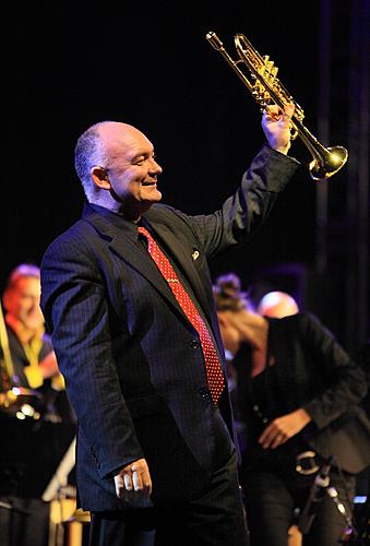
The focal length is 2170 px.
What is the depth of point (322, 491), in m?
10.680
